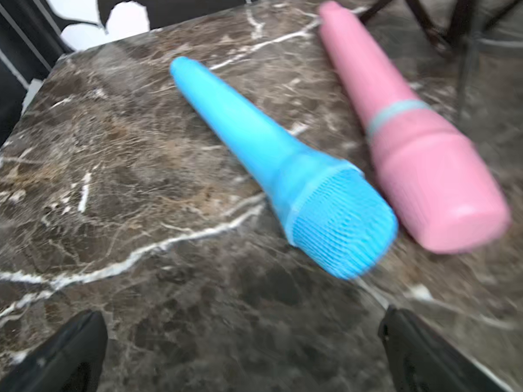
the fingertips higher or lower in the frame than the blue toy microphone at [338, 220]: lower
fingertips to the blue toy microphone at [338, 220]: 2 inches
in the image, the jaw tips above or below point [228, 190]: below
